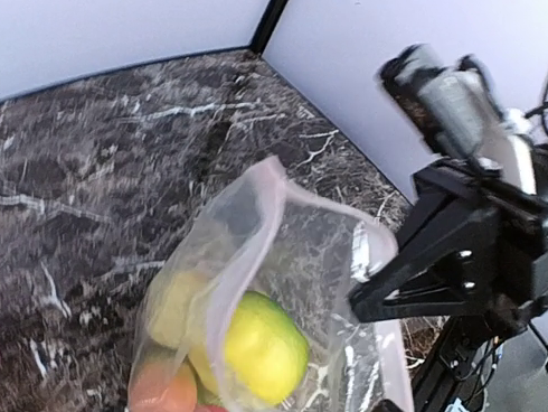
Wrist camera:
Prompt: Which sits further from the lens, point (523, 165) or point (57, 75)?
Response: The more distant is point (57, 75).

Prompt: Find the distance between point (57, 75) and point (409, 21). No need to be exact.
Response: About 0.66 m.

Prompt: how far is point (56, 172) from point (455, 49) in real life
No need to be exact.
Response: Approximately 0.71 m.

Prompt: how far between point (523, 165) and point (145, 263)
No need to be exact.
Response: Just about 0.40 m.

Prompt: is point (145, 263) nearer to camera compared to point (409, 21)
Reply YES or NO.
Response: YES

Prompt: Depth reading at point (455, 49)? No need to be exact.
Response: The camera is 0.63 m from point (455, 49).

